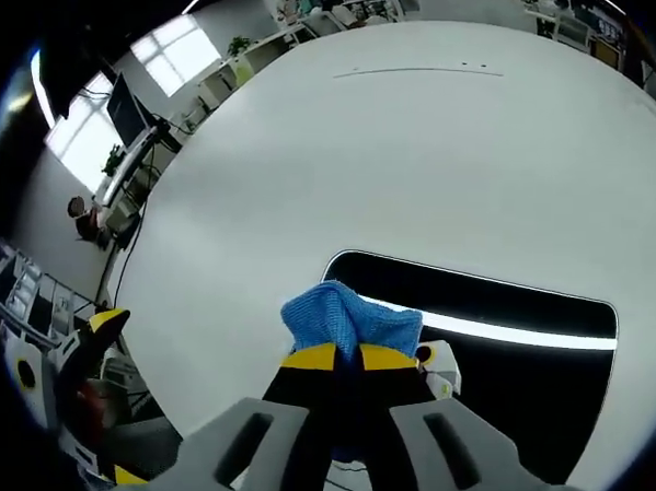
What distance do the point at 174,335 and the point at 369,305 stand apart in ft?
0.747

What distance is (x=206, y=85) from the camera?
2943mm

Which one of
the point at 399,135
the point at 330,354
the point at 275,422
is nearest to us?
the point at 275,422

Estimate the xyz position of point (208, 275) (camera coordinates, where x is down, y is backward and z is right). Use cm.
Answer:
(3.2, -22.1, -12.8)

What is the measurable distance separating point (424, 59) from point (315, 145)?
30.2cm

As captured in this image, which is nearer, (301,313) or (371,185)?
(301,313)

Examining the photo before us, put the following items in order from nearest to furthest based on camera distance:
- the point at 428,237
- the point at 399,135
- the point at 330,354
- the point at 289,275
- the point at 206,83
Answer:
the point at 330,354, the point at 428,237, the point at 289,275, the point at 399,135, the point at 206,83

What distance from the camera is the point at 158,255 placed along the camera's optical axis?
293 millimetres

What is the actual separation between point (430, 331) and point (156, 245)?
407 mm

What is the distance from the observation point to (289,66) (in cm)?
54.2

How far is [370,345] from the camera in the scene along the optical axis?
0.103m

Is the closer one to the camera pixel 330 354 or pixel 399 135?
pixel 330 354

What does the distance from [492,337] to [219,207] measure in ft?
1.011

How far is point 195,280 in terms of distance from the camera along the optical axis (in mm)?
227

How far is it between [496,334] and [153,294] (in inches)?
15.01

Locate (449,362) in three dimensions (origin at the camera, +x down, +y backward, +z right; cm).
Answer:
(6.5, -10.2, 6.6)

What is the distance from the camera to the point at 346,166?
0.217 meters

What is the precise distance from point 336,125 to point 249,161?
13.2 centimetres

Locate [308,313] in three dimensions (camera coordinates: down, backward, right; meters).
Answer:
(0.037, -0.120, -0.011)

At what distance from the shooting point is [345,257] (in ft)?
0.541

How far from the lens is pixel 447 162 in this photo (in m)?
0.176

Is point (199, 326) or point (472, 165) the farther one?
point (199, 326)

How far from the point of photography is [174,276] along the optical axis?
0.248 meters
